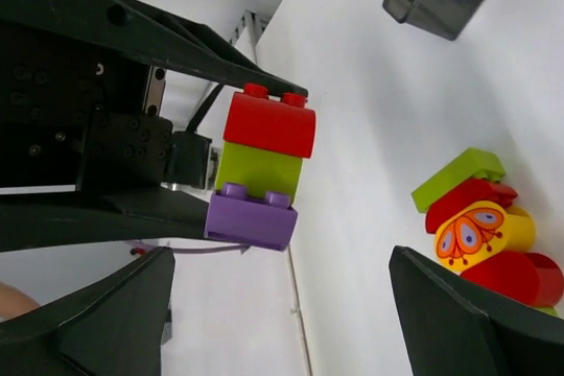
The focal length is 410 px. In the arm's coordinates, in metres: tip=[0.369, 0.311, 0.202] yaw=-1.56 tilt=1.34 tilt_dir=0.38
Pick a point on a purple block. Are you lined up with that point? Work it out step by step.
Purple block: at (238, 218)
Where the gripper would land if lowered vertically: (548, 275)
Error right in the picture ≈ -0.004 m
Error up in the picture ≈ 0.012 m
Picture right, in the arm's axes = (cos(yaw), sin(yaw)) = (cos(-1.56), sin(-1.56)) = (0.011, -1.000)
Picture up, in the arm's axes = (-sin(yaw), cos(yaw)) = (1.000, 0.011)
Move = error right × picture right + error up × picture up = -0.004 × (0.011, -1.000) + 0.012 × (1.000, 0.011) = (0.012, 0.004) m
Goal = tip + move = (0.369, 0.311) + (0.012, 0.004) = (0.381, 0.315) m
Length of the move = √(0.012² + 0.004²) = 0.013 m
Lined up (within 0.02 m)? 0.013 < 0.02, so yes
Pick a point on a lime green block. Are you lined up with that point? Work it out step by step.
Lime green block: at (475, 163)
Where the gripper would land if lowered vertically: (548, 275)
Error right in the picture ≈ -0.031 m
Error up in the picture ≈ 0.081 m
Picture right, in the arm's axes = (cos(yaw), sin(yaw)) = (cos(-1.56), sin(-1.56)) = (0.011, -1.000)
Picture up, in the arm's axes = (-sin(yaw), cos(yaw)) = (1.000, 0.011)
Move = error right × picture right + error up × picture up = -0.031 × (0.011, -1.000) + 0.081 × (1.000, 0.011) = (0.081, 0.032) m
Goal = tip + move = (0.369, 0.311) + (0.081, 0.032) = (0.450, 0.343) m
Length of the move = √(0.081² + 0.032²) = 0.087 m
Lined up (within 0.02 m)? 0.087 ≥ 0.02, so no
